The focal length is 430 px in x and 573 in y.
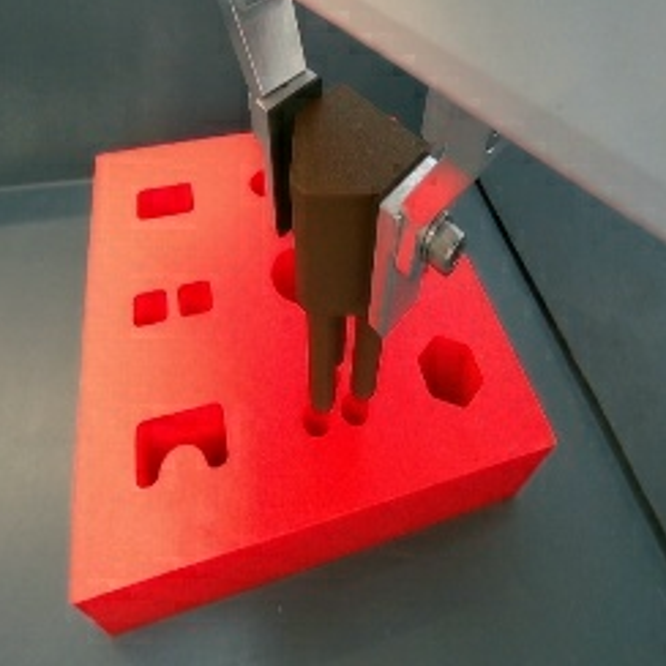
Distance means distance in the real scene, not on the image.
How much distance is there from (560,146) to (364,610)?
0.200 meters

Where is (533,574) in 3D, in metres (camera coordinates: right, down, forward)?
(0.110, 0.100, 0.235)

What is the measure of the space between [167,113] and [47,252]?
4.98 inches

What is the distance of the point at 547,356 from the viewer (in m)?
0.311

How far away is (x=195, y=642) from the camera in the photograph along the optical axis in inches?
8.00

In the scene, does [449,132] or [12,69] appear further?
[12,69]

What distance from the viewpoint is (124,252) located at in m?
0.252

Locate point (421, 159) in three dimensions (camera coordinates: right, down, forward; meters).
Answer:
(0.026, -0.039, 0.127)

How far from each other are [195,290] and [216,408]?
2.53 inches

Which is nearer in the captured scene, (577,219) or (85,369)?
(85,369)

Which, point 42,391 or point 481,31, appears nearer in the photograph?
point 481,31

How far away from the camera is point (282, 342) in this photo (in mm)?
232

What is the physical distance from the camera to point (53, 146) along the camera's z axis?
0.338m

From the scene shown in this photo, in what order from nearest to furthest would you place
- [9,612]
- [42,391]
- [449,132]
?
1. [449,132]
2. [9,612]
3. [42,391]

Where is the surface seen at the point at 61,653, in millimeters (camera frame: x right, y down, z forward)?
(-129, 114, 195)

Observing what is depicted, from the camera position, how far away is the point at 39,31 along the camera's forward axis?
30.1cm

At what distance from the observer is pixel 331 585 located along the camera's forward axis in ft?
0.728

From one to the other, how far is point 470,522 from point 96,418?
0.671 feet

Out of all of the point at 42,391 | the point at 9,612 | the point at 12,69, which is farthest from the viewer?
the point at 12,69

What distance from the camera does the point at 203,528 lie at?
18.1 cm

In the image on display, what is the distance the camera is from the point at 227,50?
1.117 ft

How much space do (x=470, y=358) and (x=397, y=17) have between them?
18.5 cm

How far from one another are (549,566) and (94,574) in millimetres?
230
